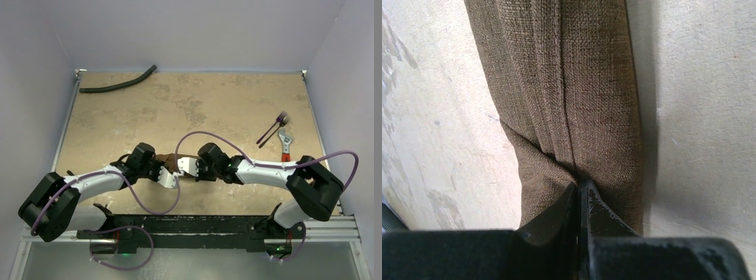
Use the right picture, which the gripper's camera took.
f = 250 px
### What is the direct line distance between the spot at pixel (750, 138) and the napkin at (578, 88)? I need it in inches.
3.0

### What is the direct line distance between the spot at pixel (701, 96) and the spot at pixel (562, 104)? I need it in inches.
2.5

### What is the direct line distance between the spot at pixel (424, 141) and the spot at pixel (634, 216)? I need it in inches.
10.1

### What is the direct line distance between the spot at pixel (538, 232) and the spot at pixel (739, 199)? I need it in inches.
3.5

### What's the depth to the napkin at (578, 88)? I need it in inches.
4.5

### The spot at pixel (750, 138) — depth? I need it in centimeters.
9.3

